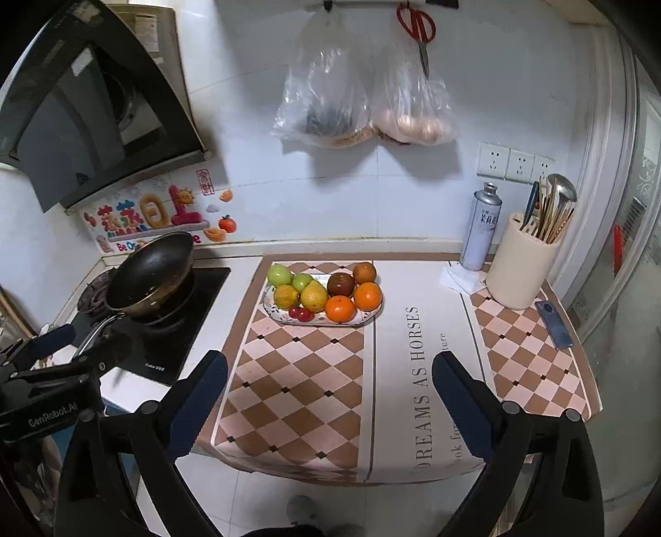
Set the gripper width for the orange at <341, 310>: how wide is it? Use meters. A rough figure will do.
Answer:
0.06m
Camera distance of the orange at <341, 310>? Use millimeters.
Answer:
526mm
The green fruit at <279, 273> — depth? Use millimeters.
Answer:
599mm
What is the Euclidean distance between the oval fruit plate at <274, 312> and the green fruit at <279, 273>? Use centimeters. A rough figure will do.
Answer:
9cm
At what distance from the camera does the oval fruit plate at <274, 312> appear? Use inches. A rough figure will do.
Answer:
23in
